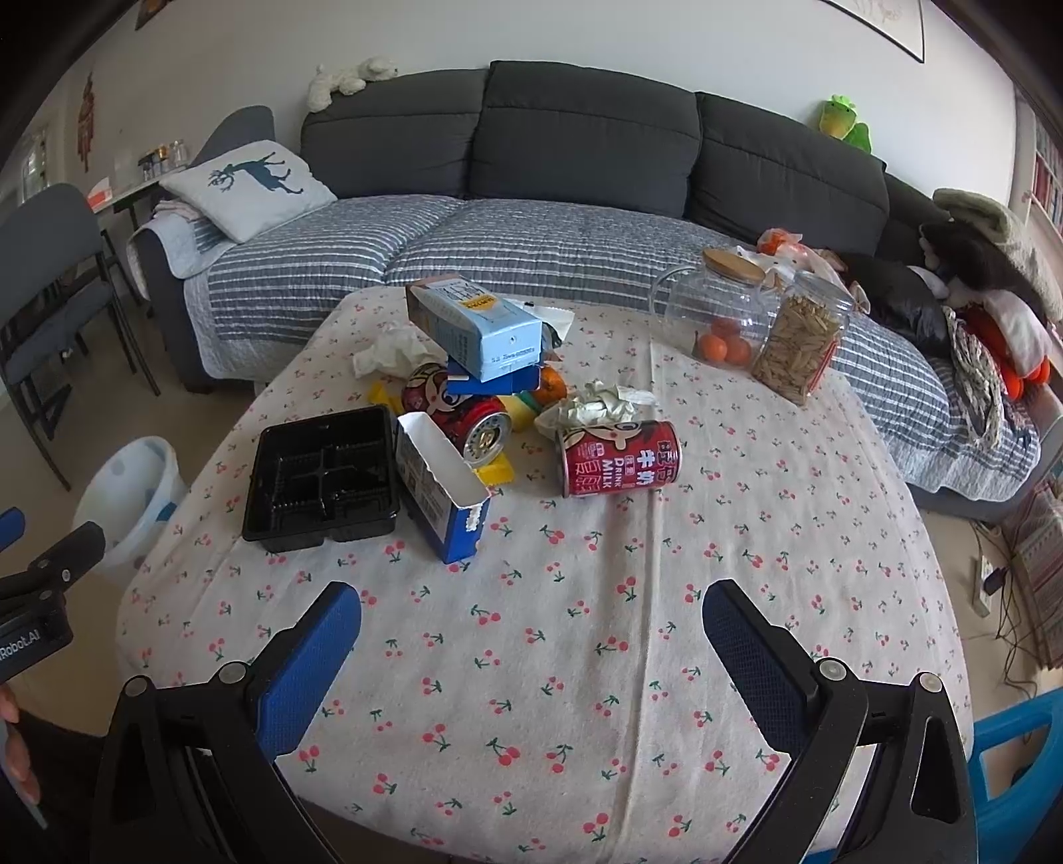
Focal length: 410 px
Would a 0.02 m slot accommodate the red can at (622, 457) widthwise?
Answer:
no
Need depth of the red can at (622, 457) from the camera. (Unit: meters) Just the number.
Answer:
0.277
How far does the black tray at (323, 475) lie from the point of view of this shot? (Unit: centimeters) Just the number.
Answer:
27.2
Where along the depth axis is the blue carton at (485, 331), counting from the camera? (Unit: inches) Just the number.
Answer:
9.5
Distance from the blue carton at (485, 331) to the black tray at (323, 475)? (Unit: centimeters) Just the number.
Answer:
15.6
